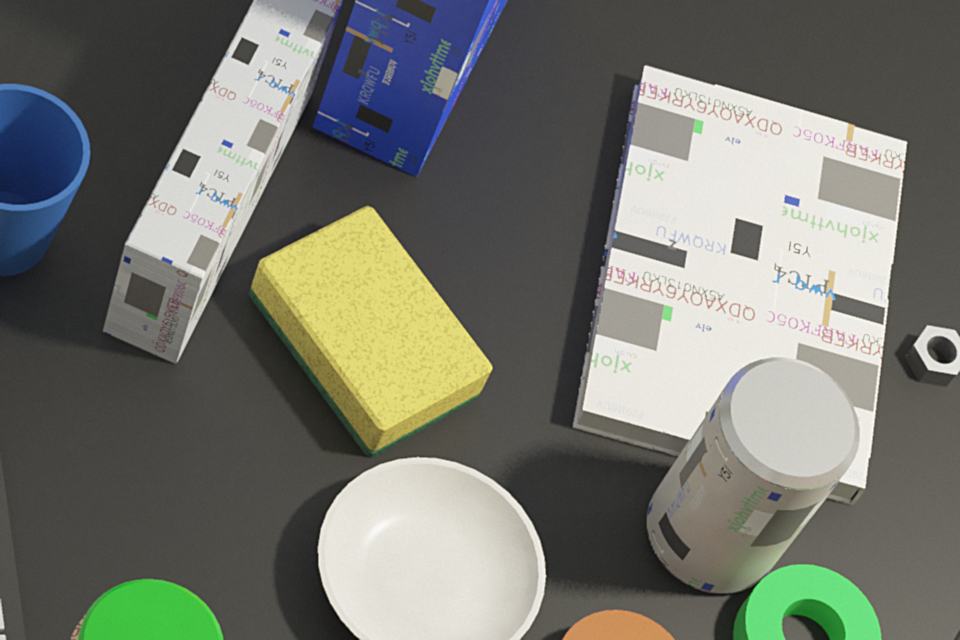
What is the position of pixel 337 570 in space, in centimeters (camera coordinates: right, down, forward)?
(-6.5, 11.4, 130.4)

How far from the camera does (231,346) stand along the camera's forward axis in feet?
4.472

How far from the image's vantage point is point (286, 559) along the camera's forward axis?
1.315m

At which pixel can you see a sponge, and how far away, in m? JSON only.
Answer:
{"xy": [369, 330], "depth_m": 1.349}

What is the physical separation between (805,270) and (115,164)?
1.143 ft

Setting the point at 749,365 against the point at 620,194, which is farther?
the point at 620,194

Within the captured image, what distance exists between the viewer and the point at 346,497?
4.309ft

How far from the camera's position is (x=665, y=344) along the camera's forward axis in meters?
1.399

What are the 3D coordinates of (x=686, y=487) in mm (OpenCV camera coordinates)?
(95, 77, 1311)

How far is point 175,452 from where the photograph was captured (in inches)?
52.30

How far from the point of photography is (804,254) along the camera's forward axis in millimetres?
1445

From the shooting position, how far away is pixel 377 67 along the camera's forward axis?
4.516 ft

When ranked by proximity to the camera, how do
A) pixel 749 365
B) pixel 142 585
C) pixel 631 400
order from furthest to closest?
pixel 631 400 → pixel 749 365 → pixel 142 585

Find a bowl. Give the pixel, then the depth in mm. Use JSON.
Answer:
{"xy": [430, 555], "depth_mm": 1329}

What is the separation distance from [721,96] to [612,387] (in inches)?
7.50

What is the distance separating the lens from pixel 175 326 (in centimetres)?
132.3

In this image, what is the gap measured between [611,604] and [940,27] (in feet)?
1.361

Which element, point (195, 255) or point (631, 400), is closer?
point (195, 255)
